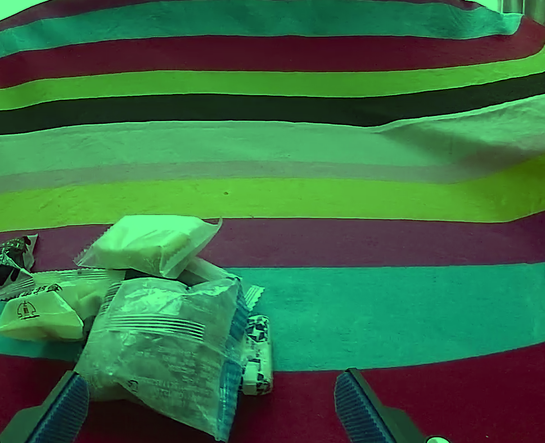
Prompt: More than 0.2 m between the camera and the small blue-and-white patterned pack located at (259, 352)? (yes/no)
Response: No

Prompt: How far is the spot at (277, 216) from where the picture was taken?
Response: Somewhere near 0.239 m.

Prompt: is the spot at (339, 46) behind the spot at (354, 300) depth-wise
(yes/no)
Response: Yes

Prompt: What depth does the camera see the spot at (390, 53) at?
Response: That's 0.380 m.

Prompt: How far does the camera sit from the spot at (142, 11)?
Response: Looks like 0.382 m.

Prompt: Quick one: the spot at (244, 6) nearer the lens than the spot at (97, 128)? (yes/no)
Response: No

